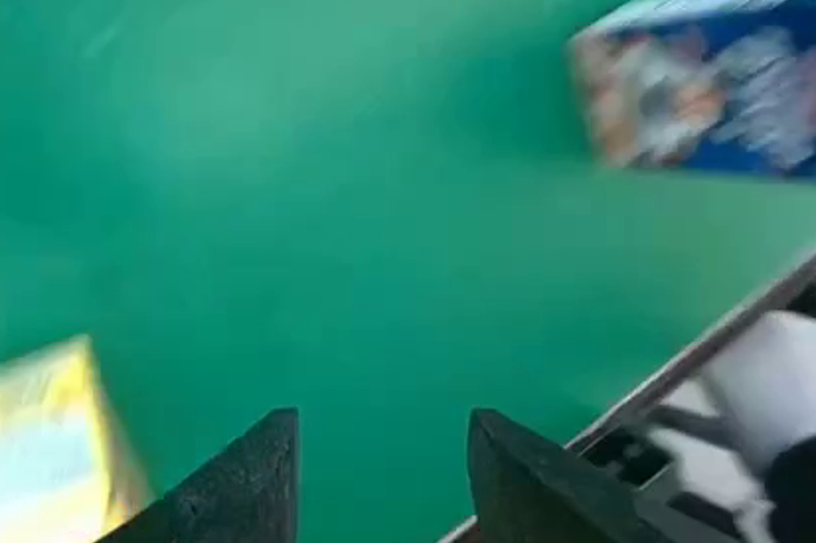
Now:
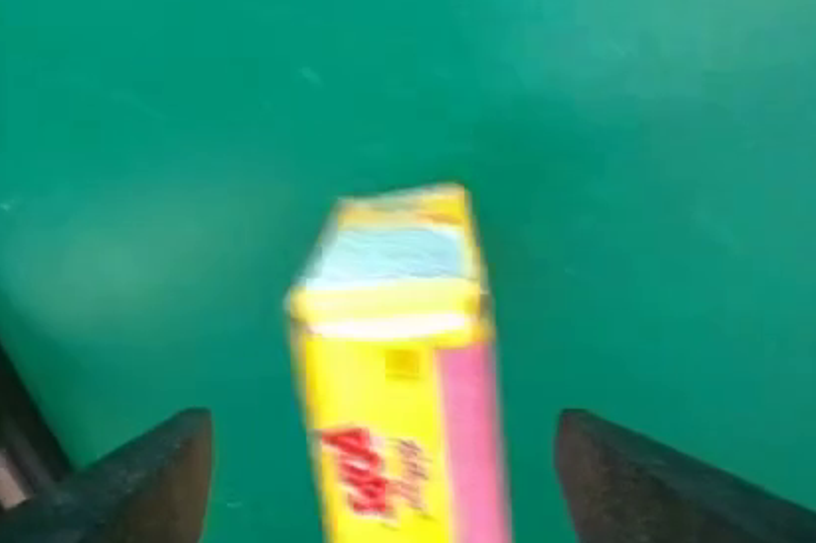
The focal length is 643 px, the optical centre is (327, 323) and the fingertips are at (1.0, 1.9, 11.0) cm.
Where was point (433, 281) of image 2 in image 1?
[71, 486]
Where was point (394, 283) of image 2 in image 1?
[37, 496]
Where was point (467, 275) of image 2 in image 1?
[99, 464]
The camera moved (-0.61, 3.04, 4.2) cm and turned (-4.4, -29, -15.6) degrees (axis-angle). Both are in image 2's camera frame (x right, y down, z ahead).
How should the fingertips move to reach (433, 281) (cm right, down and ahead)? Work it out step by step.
Match in image 1: (71, 486)
Lens distortion: small
Corrected for the turn = (71, 486) rotated by (4.4, 29, 15.6) degrees = (382, 398)
Disparity in y = 398 − 281 = 117 px
Pixels from centre = 398 − 323 = 75 px
Depth = (focal length × move down − pixels from centre × move ahead) ÷ disparity = (643 × 3.04 − 75 × 4.2) ÷ 117 = (1954.72 − 315) ÷ 117 = 1639.72 ÷ 117 = 14.0 cm
Right of the camera = (x − centre x) × depth ÷ focal length = (433 − 327) × 14.0 ÷ 643 = 2.3 cm
Down from the camera = (y − centre y) × depth ÷ focal length = (281 − 323) × 14.0 ÷ 643 = -0.9 cm
From the fingertips = (right, down, depth) − fingertips = (2.3, -0.9, 14.0) − (1.0, 1.9, 11.0) = (1.3, -2.8, 3.0) cm
Would the fingertips close on that exact spot? no
